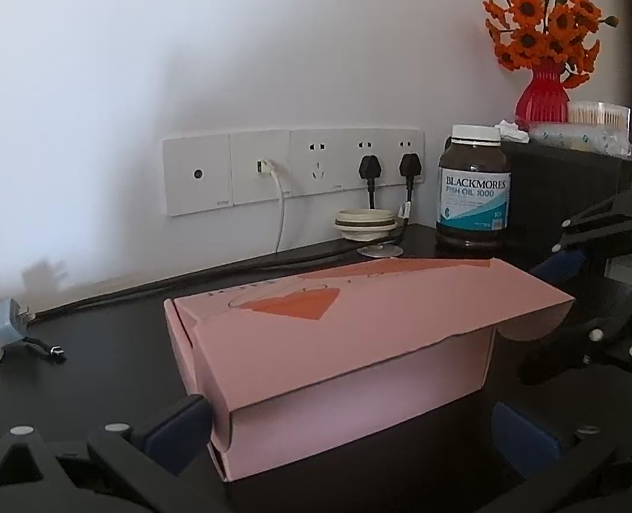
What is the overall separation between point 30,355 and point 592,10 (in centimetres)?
89.4

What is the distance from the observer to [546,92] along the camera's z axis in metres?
0.68

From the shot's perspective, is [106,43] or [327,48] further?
[327,48]

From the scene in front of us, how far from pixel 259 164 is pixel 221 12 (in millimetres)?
204

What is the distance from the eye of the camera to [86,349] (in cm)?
33.1

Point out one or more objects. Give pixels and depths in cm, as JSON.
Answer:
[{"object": "black desk", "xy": [75, 390], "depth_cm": 27.3}, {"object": "fish oil bottle", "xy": [474, 189], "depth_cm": 52.6}, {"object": "pink cardboard box", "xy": [351, 342], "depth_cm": 16.3}, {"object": "black case", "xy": [569, 189], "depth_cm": 52.1}]

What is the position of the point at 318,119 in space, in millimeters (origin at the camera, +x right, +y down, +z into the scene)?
(2, -189, 587)

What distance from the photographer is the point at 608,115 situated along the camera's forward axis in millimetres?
543

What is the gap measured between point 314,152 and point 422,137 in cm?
21.7

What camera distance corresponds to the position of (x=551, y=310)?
0.20m

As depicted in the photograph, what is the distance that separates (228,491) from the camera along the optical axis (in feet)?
0.62

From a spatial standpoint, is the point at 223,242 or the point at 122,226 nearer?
the point at 122,226

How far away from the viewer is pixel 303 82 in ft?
1.84

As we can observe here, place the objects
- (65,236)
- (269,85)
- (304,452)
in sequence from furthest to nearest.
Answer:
(269,85), (65,236), (304,452)

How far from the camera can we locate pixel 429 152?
718mm

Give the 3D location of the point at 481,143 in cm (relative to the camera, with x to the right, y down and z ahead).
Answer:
(21.1, -15.0, 53.0)

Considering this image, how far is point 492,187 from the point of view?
0.52 meters

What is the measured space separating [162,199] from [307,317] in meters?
0.37
